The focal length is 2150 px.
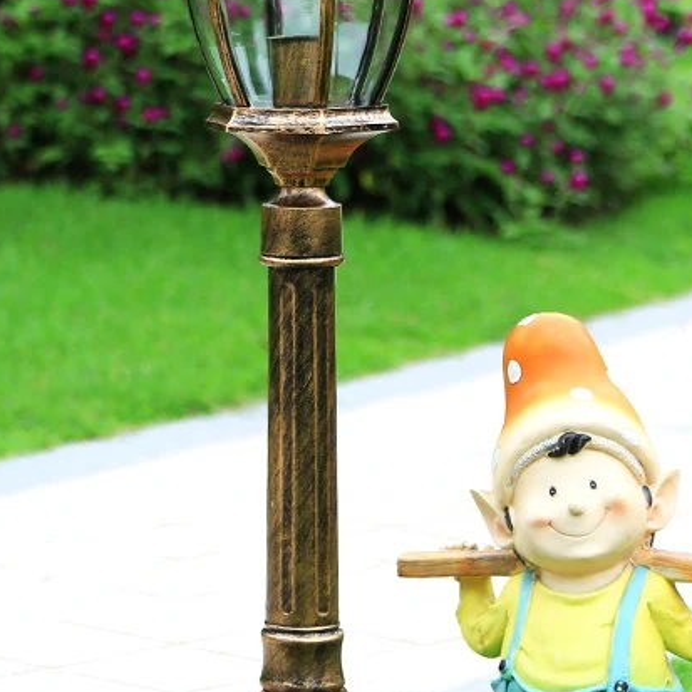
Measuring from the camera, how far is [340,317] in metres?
9.23

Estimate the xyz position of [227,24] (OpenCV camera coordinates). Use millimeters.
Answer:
(-202, -547, 3630)

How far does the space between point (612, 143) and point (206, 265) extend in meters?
2.78

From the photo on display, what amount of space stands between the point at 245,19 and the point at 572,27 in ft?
27.1

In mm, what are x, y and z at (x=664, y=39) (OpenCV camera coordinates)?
(1916, -1845, 12874)

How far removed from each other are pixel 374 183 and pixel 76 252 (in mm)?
1868

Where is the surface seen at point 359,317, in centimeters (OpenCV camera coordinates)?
(6, -12, 927)

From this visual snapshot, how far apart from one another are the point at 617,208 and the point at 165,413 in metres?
4.74

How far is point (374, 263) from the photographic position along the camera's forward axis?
33.1 feet

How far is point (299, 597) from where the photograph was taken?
3755 mm

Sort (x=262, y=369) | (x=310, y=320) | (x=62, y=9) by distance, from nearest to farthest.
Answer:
(x=310, y=320) < (x=262, y=369) < (x=62, y=9)

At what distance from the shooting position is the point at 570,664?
382cm

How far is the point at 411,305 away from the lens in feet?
31.3

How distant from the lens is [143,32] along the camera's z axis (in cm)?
1061

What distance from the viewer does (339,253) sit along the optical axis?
376 cm

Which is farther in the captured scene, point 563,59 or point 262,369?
point 563,59

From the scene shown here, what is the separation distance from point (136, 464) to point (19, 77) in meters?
4.07

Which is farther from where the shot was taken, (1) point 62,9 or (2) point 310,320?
(1) point 62,9

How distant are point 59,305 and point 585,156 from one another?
3687 mm

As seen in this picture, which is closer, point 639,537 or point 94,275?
point 639,537

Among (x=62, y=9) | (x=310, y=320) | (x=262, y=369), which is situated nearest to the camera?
(x=310, y=320)

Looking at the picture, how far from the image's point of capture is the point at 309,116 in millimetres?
3616

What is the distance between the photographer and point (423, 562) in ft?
12.7
